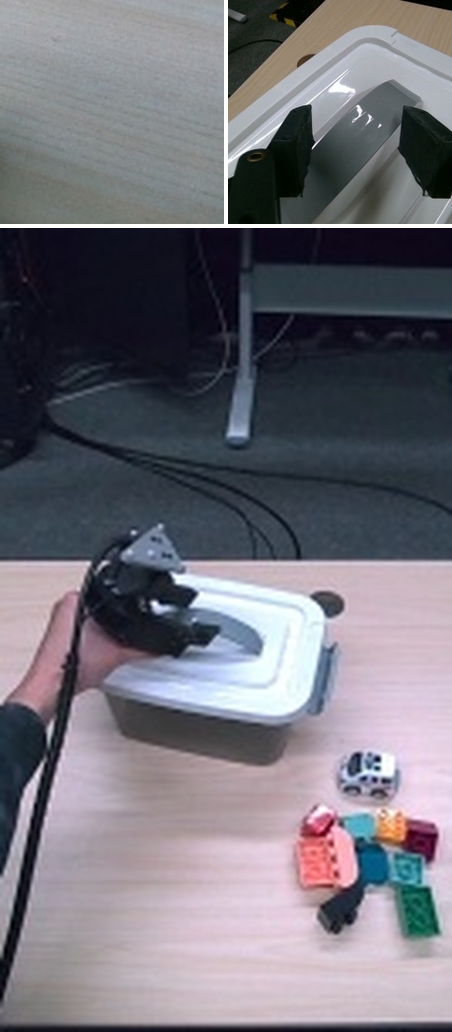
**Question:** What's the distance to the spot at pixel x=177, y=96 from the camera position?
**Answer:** around 10.8 cm

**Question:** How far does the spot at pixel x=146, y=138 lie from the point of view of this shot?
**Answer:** around 10.3 cm

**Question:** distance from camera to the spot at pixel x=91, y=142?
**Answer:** around 10.3 cm

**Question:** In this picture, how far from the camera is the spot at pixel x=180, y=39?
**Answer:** around 11.4 cm

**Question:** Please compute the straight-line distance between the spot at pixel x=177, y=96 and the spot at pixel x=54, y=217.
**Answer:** around 4.4 cm

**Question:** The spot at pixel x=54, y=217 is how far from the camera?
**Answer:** around 9.6 cm

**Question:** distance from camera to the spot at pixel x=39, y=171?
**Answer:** around 10.0 cm

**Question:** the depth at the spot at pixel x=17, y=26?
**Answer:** around 11.6 cm

